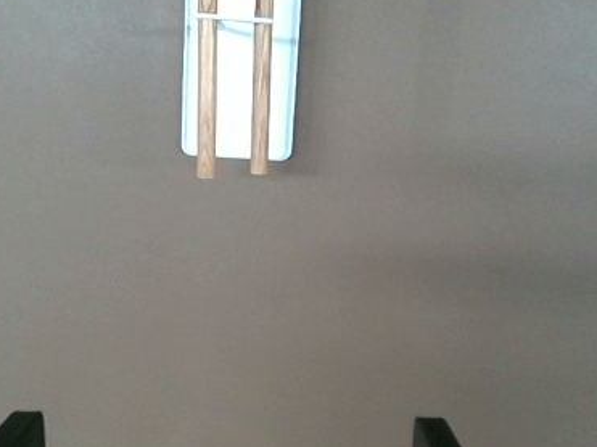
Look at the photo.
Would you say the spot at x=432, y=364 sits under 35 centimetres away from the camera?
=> nope
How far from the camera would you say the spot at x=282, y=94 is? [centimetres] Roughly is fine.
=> approximately 58 centimetres
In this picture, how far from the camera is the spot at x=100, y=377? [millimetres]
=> approximately 657 millimetres
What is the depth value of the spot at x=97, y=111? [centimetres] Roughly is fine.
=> approximately 59 centimetres
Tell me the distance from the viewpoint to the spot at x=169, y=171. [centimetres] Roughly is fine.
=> approximately 61 centimetres
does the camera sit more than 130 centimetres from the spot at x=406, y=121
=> nope
